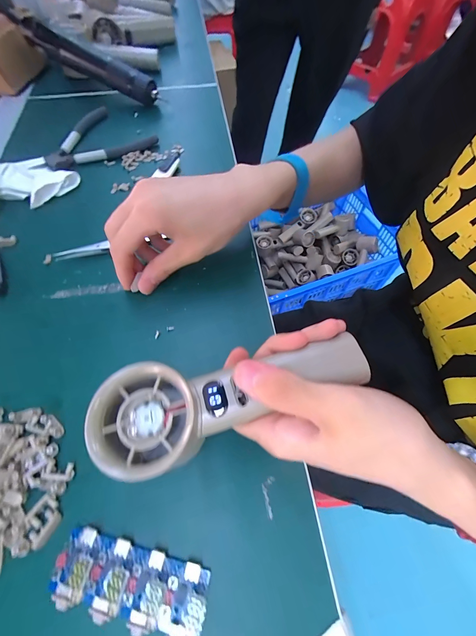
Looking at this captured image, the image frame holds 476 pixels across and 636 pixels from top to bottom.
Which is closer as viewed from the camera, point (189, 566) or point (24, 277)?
point (189, 566)

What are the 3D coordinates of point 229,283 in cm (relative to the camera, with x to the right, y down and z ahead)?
(-0.9, -3.6, 28.3)

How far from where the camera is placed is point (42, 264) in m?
0.268

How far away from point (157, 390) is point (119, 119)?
1.372ft

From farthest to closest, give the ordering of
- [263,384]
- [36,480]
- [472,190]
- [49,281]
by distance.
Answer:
[49,281] > [472,190] > [36,480] > [263,384]

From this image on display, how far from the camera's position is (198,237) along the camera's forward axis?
218mm

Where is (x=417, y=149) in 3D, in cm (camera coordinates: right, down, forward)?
(16.4, -15.4, 25.0)

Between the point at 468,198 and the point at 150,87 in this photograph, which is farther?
the point at 150,87

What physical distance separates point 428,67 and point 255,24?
0.729m

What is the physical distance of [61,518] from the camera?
0.170 metres

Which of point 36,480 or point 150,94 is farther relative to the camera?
point 150,94

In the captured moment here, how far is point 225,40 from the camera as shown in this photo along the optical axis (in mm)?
1503

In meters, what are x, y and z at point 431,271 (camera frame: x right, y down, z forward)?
(0.175, -0.042, 0.246)

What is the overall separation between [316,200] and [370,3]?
771 mm

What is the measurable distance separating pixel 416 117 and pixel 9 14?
541mm

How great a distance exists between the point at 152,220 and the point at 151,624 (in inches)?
9.53

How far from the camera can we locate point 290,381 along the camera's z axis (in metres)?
0.148

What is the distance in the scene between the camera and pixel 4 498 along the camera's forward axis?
0.547ft

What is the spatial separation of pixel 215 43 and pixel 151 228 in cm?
177.2

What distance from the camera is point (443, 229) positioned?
0.743 feet

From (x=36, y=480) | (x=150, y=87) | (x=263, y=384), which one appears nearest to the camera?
(x=263, y=384)

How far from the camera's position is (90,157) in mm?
335

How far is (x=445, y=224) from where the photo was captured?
0.224m
